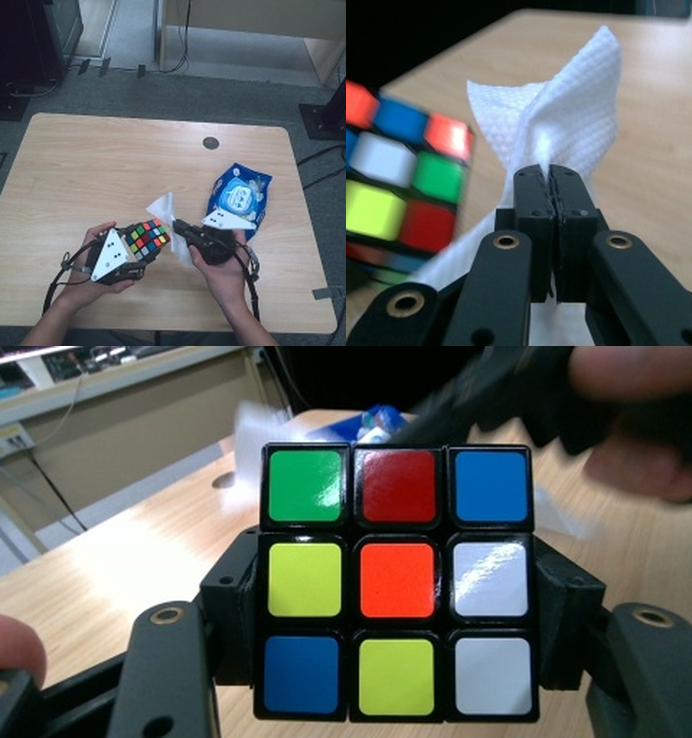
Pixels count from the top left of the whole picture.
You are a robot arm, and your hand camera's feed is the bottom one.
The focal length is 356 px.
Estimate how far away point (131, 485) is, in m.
1.460
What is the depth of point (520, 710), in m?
0.071
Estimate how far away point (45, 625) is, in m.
0.294
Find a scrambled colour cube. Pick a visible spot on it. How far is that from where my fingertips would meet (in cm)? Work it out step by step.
Where the fingertips would meet: at (377, 547), depth: about 11.2 cm
Scrambled colour cube: at (395, 583), depth: about 7.5 cm
Ahead = object depth - fingertip depth = 7.5 - 11.2 = -3.7 cm
Right of the fingertips: about 0.1 cm
Down from the fingertips: about 0.7 cm
Total distance = sqrt(ahead^2 + right^2 + down^2) = sqrt((-3.7)^2 + 0.1^2 + 0.7^2) = 3.8 cm
